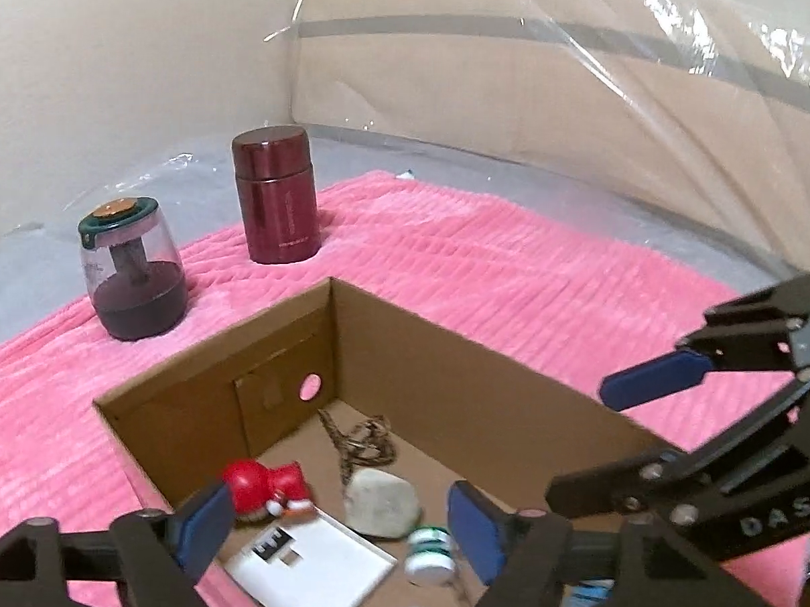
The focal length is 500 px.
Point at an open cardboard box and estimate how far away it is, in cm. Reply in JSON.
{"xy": [195, 372], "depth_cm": 33.2}
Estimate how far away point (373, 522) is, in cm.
33.5
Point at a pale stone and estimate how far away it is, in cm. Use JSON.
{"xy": [382, 510], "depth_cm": 33.5}
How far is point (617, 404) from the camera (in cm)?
18.8
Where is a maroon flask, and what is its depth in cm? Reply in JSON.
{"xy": [279, 195], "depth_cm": 66.3}
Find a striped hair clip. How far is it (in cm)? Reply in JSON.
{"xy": [366, 443], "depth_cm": 42.4}
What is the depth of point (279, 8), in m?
1.26
